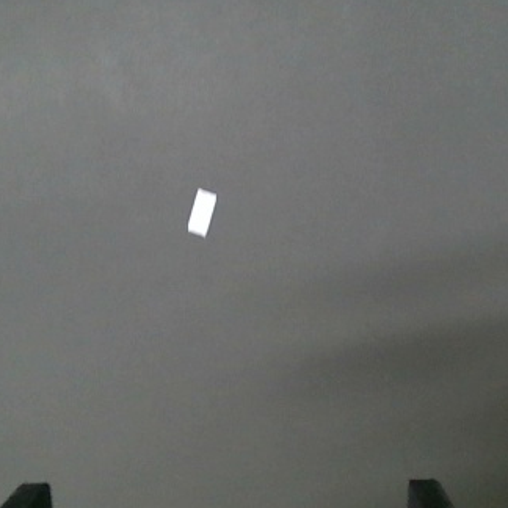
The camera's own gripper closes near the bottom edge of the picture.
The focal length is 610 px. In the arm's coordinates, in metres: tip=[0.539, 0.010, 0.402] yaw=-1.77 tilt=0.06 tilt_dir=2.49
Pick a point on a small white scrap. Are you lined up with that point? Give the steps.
Small white scrap: pixel (201, 212)
Going straight down, the gripper lands at: (266, 252)
Gap right in the picture: about -0.058 m
Gap up in the picture: about 0.037 m
Picture right, in the arm's axes = (cos(yaw), sin(yaw)) = (cos(-1.77), sin(-1.77)) = (-0.198, -0.980)
Picture up, in the arm's axes = (-sin(yaw), cos(yaw)) = (0.980, -0.198)
Move = gap right * picture right + gap up * picture up = -0.058 * (-0.198, -0.980) + 0.037 * (0.980, -0.198) = (0.048, 0.050) m
Goal = tip + move = (0.539, 0.010) + (0.048, 0.050) = (0.587, 0.060) m
Length of the move = sqrt(0.048^2 + 0.050^2) = 0.069 m
Lined up (within 0.02 m)? 0.069 >= 0.02, so no
